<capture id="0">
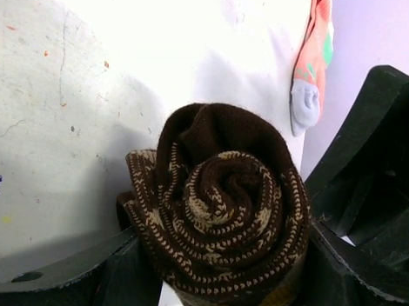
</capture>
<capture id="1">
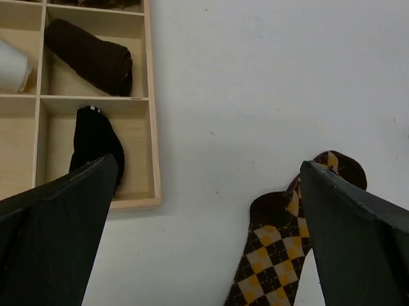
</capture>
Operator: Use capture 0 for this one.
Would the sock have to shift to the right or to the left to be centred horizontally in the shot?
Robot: left
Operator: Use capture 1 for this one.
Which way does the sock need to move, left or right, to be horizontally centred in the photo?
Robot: right
